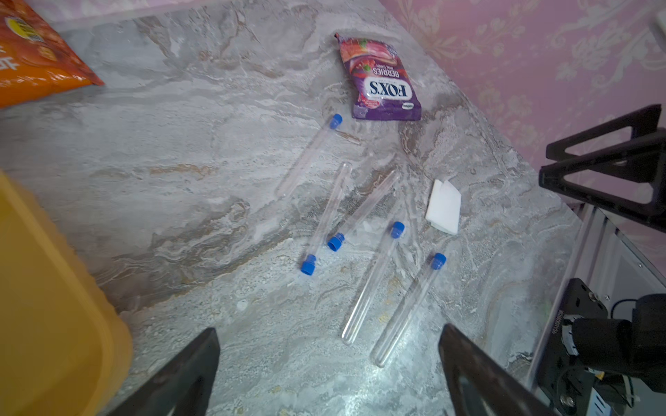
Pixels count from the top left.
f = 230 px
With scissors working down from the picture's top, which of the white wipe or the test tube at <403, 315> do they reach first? the white wipe
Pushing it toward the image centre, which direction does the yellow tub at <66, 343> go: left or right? right
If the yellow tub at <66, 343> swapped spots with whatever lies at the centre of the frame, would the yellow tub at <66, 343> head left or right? right
